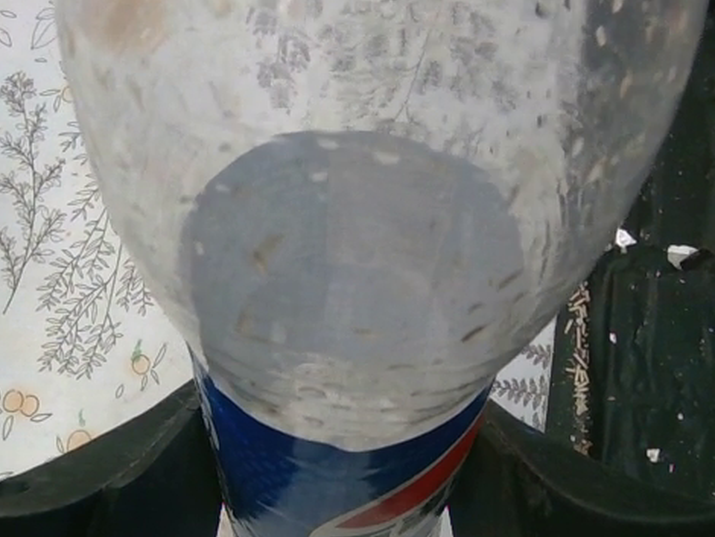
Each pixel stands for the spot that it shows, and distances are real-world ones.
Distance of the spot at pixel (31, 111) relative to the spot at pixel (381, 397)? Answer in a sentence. They're about 29.0 centimeters apart.
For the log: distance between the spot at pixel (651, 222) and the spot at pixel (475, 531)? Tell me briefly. Somewhere around 22.4 centimeters.
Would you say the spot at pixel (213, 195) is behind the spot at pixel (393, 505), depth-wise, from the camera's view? No.
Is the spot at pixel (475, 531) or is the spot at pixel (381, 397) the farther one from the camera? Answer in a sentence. The spot at pixel (475, 531) is the farther one.
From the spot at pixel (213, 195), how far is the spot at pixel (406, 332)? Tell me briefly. 2.4 centimeters
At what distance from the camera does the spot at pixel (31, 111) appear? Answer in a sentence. It's 29.1 centimeters away.
